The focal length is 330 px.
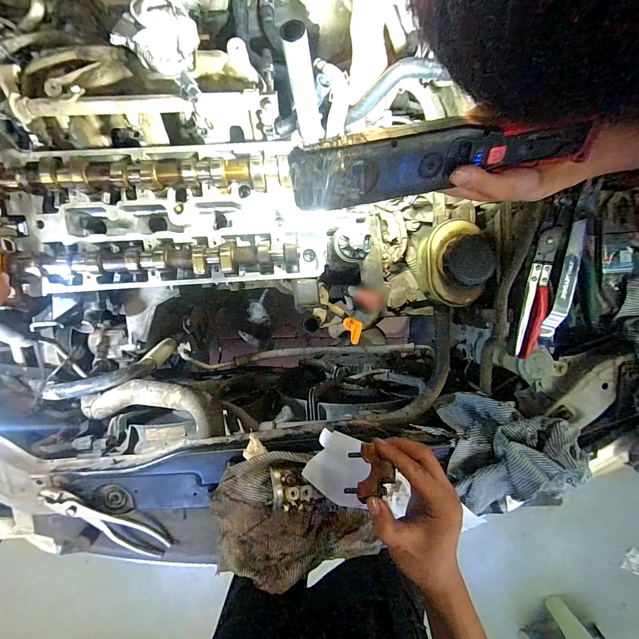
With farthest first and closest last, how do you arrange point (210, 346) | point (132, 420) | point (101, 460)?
point (210, 346) > point (132, 420) > point (101, 460)

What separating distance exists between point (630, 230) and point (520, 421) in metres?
0.31

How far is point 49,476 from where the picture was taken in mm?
470

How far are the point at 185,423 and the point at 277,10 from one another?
791 mm

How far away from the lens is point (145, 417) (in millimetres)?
608

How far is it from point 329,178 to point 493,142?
155 mm

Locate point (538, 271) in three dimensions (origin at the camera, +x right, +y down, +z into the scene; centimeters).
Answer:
(28.8, -6.3, 42.8)

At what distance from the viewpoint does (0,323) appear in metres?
0.45

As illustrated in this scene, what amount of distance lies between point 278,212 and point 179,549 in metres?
0.56

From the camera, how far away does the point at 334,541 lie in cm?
51.3

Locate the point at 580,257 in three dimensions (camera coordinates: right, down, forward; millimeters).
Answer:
(344, -82, 429)

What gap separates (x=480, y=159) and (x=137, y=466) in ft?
1.90

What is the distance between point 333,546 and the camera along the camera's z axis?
0.52 m

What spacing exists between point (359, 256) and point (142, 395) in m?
0.42

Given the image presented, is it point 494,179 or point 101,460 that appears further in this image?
point 101,460

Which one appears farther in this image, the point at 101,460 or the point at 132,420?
the point at 132,420

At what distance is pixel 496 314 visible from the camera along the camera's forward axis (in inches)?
17.61

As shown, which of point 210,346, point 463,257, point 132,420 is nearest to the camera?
point 463,257

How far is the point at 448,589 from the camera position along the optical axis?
32.1 centimetres

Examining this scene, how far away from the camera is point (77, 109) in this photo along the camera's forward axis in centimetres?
42.9

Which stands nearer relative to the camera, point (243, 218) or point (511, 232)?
point (511, 232)

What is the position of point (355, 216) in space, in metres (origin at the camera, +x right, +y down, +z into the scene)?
(0.062, -0.177, 0.561)

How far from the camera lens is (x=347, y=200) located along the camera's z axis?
12.35 inches
